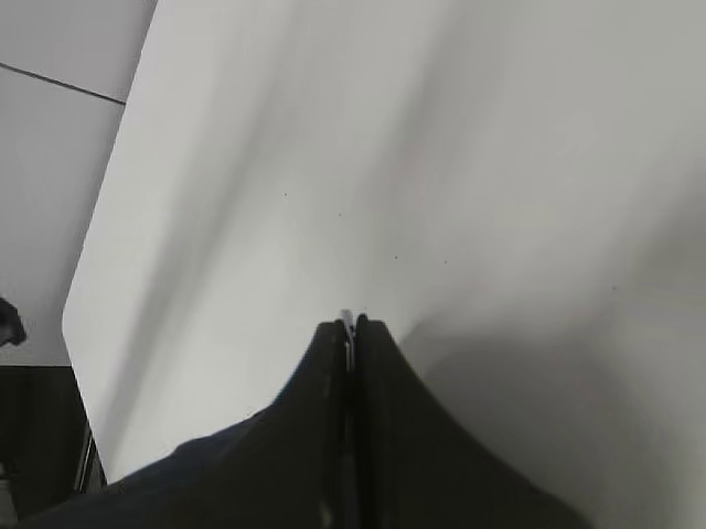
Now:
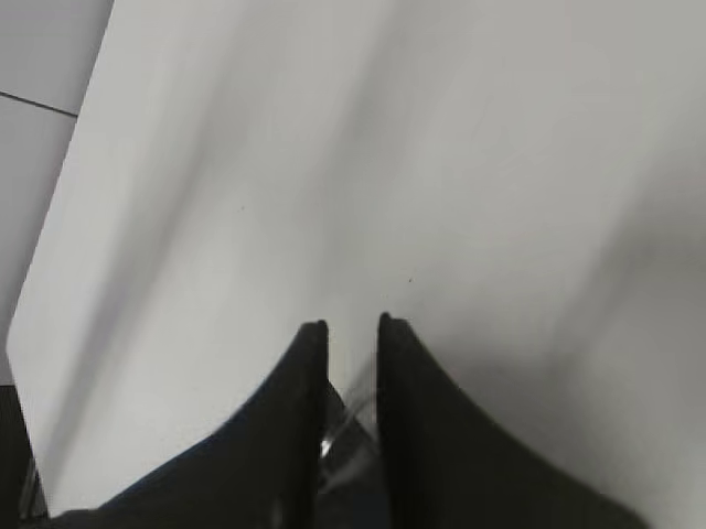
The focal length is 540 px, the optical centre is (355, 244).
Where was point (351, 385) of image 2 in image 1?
hidden
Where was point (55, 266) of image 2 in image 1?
[107, 249]
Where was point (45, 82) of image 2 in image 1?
[96, 71]
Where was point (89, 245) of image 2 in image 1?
[142, 228]
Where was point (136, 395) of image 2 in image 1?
[193, 370]
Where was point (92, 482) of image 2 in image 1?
[150, 454]
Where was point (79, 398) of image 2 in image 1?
[136, 375]
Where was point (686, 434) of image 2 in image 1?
out of view
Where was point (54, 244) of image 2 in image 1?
[105, 228]
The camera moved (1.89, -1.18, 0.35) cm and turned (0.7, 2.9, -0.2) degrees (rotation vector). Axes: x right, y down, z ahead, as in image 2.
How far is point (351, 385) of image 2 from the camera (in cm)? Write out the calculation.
Same point in image 1: hidden, so can't triangulate
Estimated depth: about 27.3 cm
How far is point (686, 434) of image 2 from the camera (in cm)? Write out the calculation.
Same point in image 1: out of view, so can't triangulate
Estimated depth: about 16.8 cm
